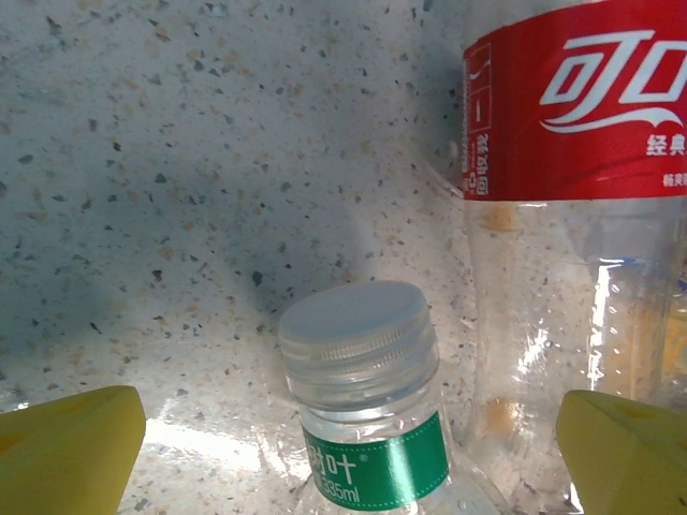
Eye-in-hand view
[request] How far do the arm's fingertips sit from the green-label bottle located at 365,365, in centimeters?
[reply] The fingertips are 1.1 cm from the green-label bottle located at 365,365.
